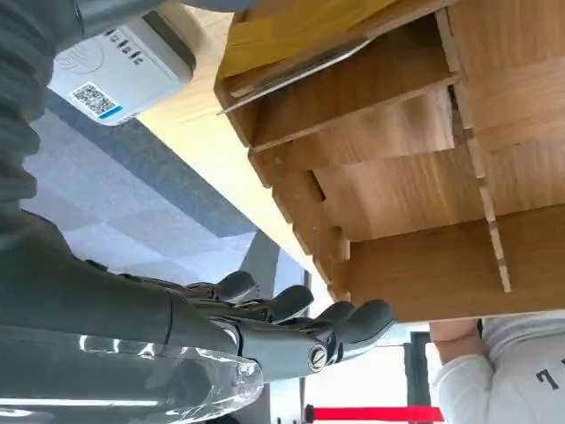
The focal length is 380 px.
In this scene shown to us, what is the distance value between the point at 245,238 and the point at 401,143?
77.99 inches

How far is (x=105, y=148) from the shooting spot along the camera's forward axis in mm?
1607

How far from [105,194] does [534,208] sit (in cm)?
197.4

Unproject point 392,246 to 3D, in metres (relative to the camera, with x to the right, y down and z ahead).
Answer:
(0.076, 0.024, 0.262)

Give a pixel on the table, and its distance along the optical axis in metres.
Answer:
(210, 150), 0.328 metres

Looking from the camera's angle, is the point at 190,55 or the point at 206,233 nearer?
the point at 190,55

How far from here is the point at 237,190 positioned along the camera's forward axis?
0.375 metres

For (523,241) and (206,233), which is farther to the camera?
(206,233)

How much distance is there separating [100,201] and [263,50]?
6.641 ft

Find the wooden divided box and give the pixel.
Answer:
(465,169)

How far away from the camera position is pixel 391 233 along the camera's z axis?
10.43 inches

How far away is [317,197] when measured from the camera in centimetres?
25.7

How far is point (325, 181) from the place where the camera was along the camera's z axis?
0.826 feet

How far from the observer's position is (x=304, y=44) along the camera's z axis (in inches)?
6.60

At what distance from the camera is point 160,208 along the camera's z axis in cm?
196.2

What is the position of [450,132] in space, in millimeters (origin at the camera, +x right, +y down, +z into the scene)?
(83, -39, 185)

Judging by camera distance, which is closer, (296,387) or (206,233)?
(296,387)

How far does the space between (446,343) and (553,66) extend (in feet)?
2.409

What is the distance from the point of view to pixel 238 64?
0.182m
